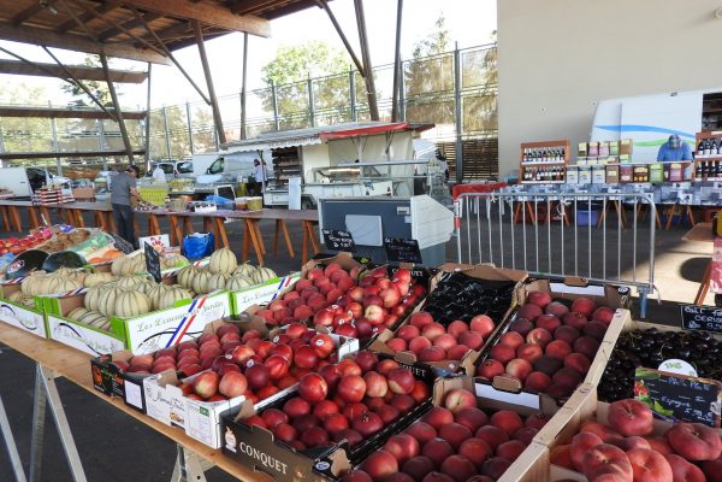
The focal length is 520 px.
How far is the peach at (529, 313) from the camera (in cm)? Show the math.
Opposite edges: (518, 311), (543, 311)
True size ≈ 11.1 cm
Apparent size = 543 − 518 = 25 px
Distance = focal length × true size ÷ apparent size = 520 × 11.1 ÷ 25 = 230.9 cm
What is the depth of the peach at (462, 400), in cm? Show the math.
Opposite edges: (444, 400), (476, 400)
True size ≈ 10.5 cm
Apparent size = 476 − 444 = 32 px
Distance = focal length × true size ÷ apparent size = 520 × 10.5 ÷ 32 = 170.6 cm
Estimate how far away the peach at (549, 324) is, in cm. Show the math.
Opposite edges: (536, 323), (560, 323)
True size ≈ 10.3 cm
Apparent size = 560 − 536 = 24 px
Distance = focal length × true size ÷ apparent size = 520 × 10.3 ÷ 24 = 223.2 cm
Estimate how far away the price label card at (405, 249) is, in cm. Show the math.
Opposite edges: (384, 249), (420, 252)
True size ≈ 29.0 cm
Apparent size = √((420 − 384)² + (252 − 249)²) = 36 px
Distance = focal length × true size ÷ apparent size = 520 × 29.0 ÷ 36 = 418.9 cm
